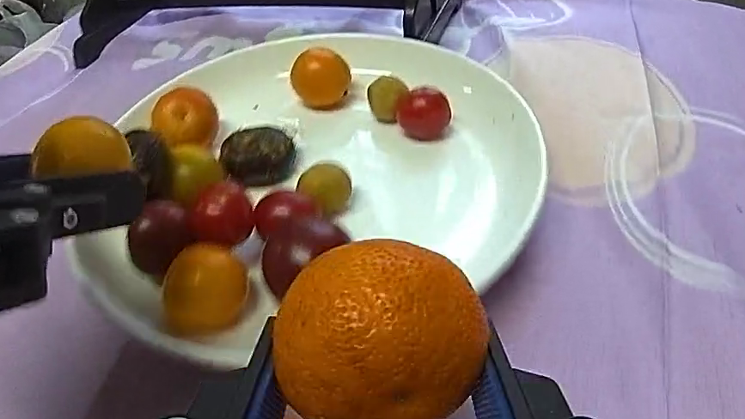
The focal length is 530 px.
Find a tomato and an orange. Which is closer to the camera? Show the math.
Tomato: pixel (222, 215), depth ≈ 22.4 cm
Orange: pixel (380, 331), depth ≈ 8.9 cm
Compare the depths: 8.9 < 22.4
Answer: orange
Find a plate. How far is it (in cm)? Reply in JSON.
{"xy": [466, 196], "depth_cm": 27.1}
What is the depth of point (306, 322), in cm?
9.5
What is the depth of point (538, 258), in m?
0.245
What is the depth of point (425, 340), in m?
0.090
